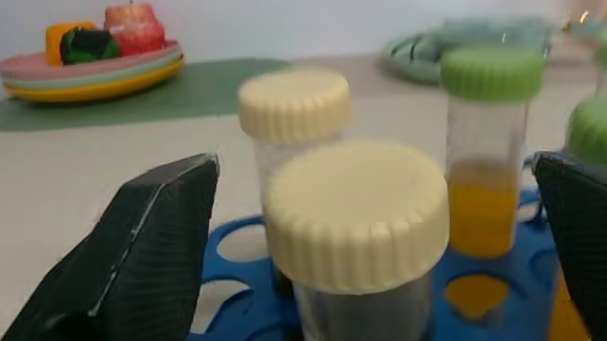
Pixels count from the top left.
<question>Is the green cap at (479, 74) closer to the image's right edge than to its left edge?</question>
<answer>yes</answer>
<question>Would a right-to-left scan of this photo reach the green cap at (479, 74) before the cream-capped dark tube at (354, 209)?</question>
<answer>yes</answer>
